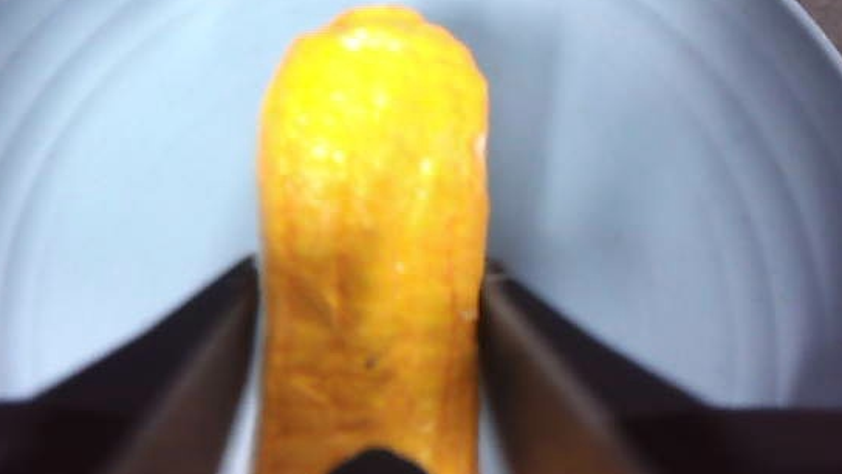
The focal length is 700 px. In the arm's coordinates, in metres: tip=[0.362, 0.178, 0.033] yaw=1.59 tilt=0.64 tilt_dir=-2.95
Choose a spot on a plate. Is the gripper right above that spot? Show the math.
Plate: pixel (64, 191)
Where the gripper would land: (366, 270)
Offset right in the picture: about -0.070 m
Offset up in the picture: about 0.018 m
Picture right, in the arm's axes = (cos(yaw), sin(yaw)) = (cos(1.59), sin(1.59)) = (-0.019, 1.000)
Picture up, in the arm's axes = (-sin(yaw), cos(yaw)) = (-1.000, -0.019)
Move = offset right * picture right + offset up * picture up = -0.070 * (-0.019, 1.000) + 0.018 * (-1.000, -0.019) = (-0.017, -0.070) m
Goal = tip + move = (0.362, 0.178) + (-0.017, -0.070) = (0.345, 0.108) m
Distance to move = sqrt((-0.017)^2 + (-0.070)^2) = 0.072 m
Lined up (within 0.02 m)? 0.072 >= 0.02, so no
